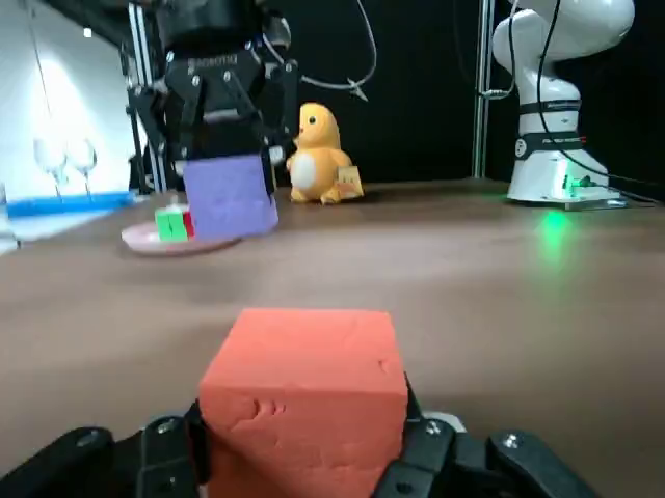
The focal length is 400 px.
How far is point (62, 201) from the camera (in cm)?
108.9
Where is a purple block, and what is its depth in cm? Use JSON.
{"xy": [232, 206], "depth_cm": 38.8}
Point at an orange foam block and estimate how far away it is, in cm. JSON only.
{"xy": [303, 393], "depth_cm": 11.1}
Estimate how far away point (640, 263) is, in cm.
44.2
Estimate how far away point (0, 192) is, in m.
0.951
